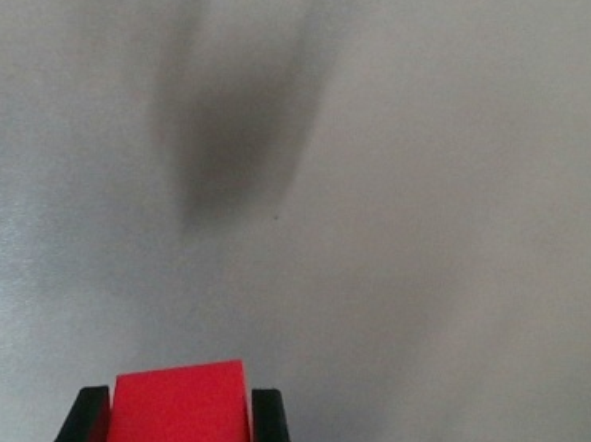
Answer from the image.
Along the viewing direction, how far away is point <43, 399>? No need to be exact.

0.25 m

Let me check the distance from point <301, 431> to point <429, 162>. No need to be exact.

0.14 m

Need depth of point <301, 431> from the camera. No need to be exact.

0.30 m

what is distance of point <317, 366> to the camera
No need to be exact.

0.28 m

